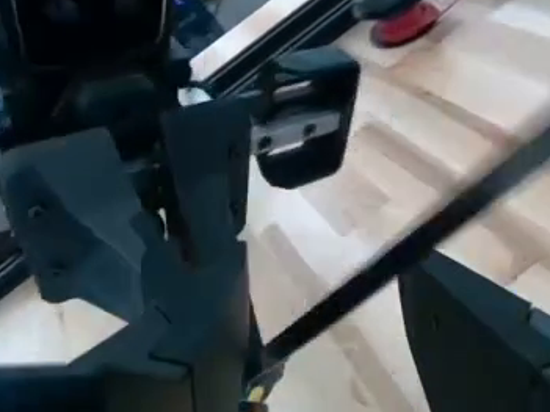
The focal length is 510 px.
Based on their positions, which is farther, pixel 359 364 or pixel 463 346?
pixel 359 364

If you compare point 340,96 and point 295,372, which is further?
point 295,372

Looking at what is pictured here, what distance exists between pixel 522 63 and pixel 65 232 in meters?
0.35

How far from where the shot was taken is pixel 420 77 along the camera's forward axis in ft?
1.37

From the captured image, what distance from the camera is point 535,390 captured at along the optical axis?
0.06 metres

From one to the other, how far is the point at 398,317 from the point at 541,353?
241 millimetres

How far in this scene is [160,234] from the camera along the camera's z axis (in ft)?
0.46

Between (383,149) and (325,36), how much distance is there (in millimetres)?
186

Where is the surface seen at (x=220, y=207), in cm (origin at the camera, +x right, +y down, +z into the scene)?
(-1.6, 0.0, 14.7)

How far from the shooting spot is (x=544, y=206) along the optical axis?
292 mm

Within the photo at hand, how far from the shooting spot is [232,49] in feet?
2.03

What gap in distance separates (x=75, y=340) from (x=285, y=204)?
206mm

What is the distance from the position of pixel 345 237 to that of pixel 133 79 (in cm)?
22.3

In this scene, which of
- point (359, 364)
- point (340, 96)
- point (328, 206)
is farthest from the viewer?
point (328, 206)

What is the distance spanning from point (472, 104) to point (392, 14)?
0.13m

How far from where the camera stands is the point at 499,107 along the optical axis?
0.35 m

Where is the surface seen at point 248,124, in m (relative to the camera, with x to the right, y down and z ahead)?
(-0.008, -0.026, 0.163)

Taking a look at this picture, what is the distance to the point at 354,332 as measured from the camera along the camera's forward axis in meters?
0.30

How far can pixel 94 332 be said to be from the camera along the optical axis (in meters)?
0.42

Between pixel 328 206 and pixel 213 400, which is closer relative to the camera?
pixel 213 400

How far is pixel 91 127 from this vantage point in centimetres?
15.3

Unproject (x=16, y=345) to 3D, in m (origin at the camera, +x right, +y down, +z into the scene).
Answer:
(-0.230, 0.123, 0.464)

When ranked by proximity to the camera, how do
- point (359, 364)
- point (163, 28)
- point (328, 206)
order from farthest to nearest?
point (328, 206), point (359, 364), point (163, 28)
